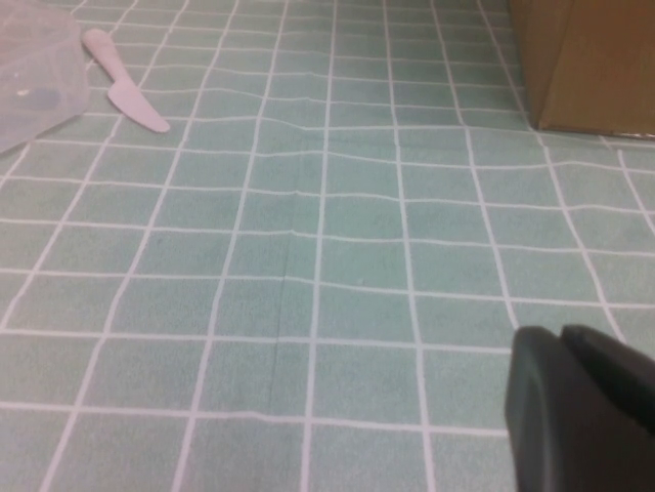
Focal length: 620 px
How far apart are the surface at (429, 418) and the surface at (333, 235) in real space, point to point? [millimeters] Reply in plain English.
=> Roughly 122 millimetres in a straight line.
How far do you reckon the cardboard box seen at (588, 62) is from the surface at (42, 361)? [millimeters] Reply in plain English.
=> It comes to 357 millimetres.
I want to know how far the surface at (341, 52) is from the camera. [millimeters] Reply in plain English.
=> 522 millimetres or so.
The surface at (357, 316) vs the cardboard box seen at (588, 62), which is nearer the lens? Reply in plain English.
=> The surface at (357, 316) is closer to the camera.
